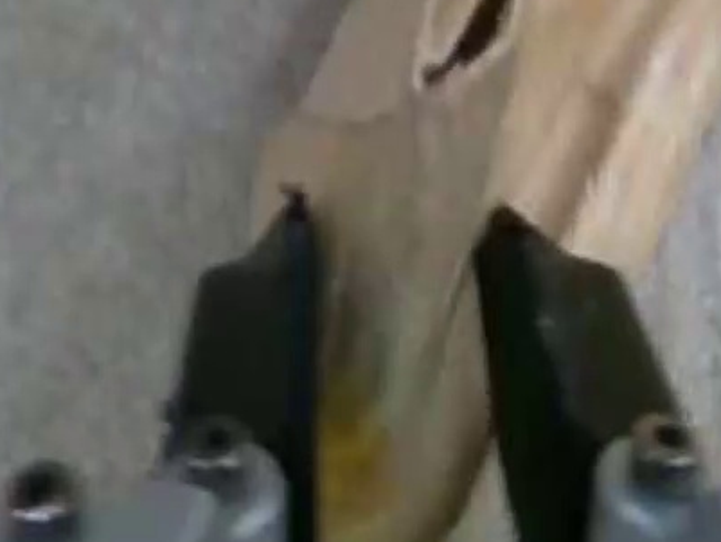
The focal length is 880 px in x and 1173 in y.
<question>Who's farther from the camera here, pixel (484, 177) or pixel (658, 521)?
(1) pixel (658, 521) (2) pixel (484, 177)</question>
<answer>2</answer>
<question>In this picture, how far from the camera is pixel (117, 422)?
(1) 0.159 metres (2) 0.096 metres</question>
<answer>1</answer>
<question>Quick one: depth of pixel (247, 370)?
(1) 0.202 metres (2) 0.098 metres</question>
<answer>2</answer>
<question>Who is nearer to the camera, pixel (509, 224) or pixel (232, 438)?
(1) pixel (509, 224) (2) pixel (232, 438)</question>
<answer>2</answer>
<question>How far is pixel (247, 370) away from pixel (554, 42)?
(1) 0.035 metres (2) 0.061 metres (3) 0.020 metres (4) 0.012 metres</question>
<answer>2</answer>
